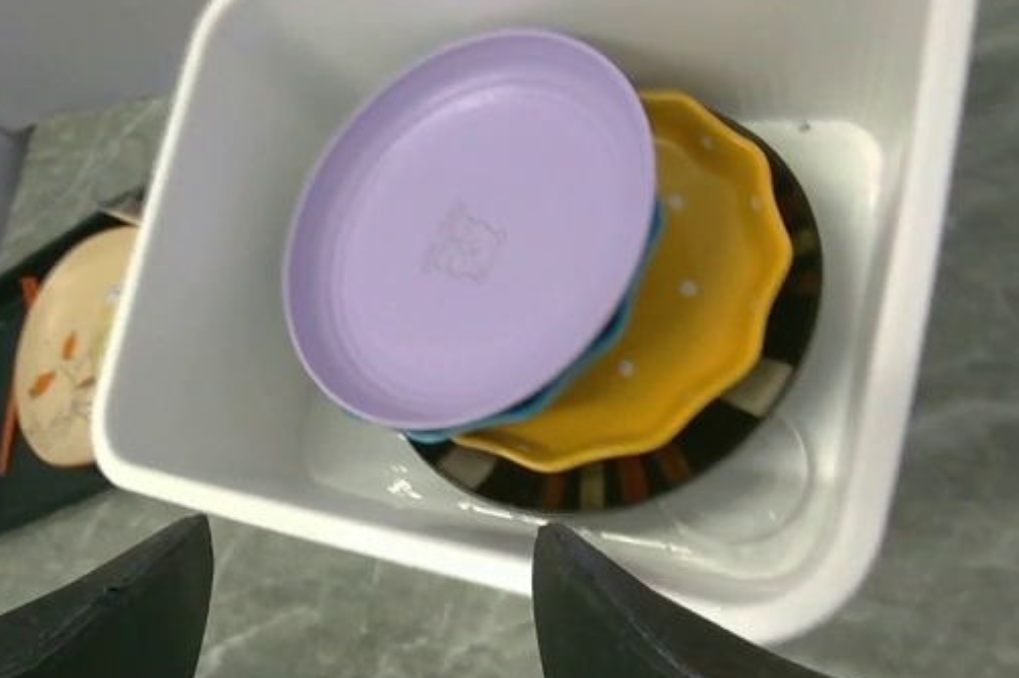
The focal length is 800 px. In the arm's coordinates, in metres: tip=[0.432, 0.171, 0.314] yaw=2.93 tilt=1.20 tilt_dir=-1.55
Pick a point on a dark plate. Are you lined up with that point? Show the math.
Dark plate: pixel (616, 484)
Going straight down, the gripper lands at: (696, 612)
Gap right in the picture ≈ -0.018 m
Gap up in the picture ≈ 0.055 m
Picture right, in the arm's axes = (cos(yaw), sin(yaw)) = (cos(2.93), sin(2.93)) = (-0.978, 0.210)
Picture up, in the arm's axes = (-sin(yaw), cos(yaw)) = (-0.210, -0.978)
Move = gap right · picture right + gap up · picture up = -0.018 · (-0.978, 0.210) + 0.055 · (-0.210, -0.978) = (0.006, -0.058) m
Goal = tip + move = (0.432, 0.171) + (0.006, -0.058) = (0.438, 0.113) m
Length of the move = √(0.006² + (-0.058)²) = 0.058 m
Lined up (within 0.02 m)? 0.058 ≥ 0.02, so no
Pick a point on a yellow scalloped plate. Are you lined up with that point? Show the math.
Yellow scalloped plate: pixel (693, 342)
Going straight down, the gripper lands at: (696, 612)
Gap right in the picture ≈ 0.022 m
Gap up in the picture ≈ 0.118 m
Picture right, in the arm's axes = (cos(yaw), sin(yaw)) = (cos(2.93), sin(2.93)) = (-0.978, 0.210)
Picture up, in the arm's axes = (-sin(yaw), cos(yaw)) = (-0.210, -0.978)
Move = gap right · picture right + gap up · picture up = 0.022 · (-0.978, 0.210) + 0.118 · (-0.210, -0.978) = (-0.046, -0.111) m
Goal = tip + move = (0.432, 0.171) + (-0.046, -0.111) = (0.386, 0.060) m
Length of the move = √((-0.046)² + (-0.111)²) = 0.120 m
Lined up (within 0.02 m)? 0.120 ≥ 0.02, so no
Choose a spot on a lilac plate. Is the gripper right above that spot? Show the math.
Lilac plate: pixel (471, 220)
Going straight down, the gripper lands at: (696, 612)
Gap right in the picture ≈ -0.070 m
Gap up in the picture ≈ 0.186 m
Picture right, in the arm's axes = (cos(yaw), sin(yaw)) = (cos(2.93), sin(2.93)) = (-0.978, 0.210)
Picture up, in the arm's axes = (-sin(yaw), cos(yaw)) = (-0.210, -0.978)
Move = gap right · picture right + gap up · picture up = -0.070 · (-0.978, 0.210) + 0.186 · (-0.210, -0.978) = (0.029, -0.197) m
Goal = tip + move = (0.432, 0.171) + (0.029, -0.197) = (0.461, -0.026) m
Length of the move = √(0.029² + (-0.197)²) = 0.199 m
Lined up (within 0.02 m)? 0.199 ≥ 0.02, so no
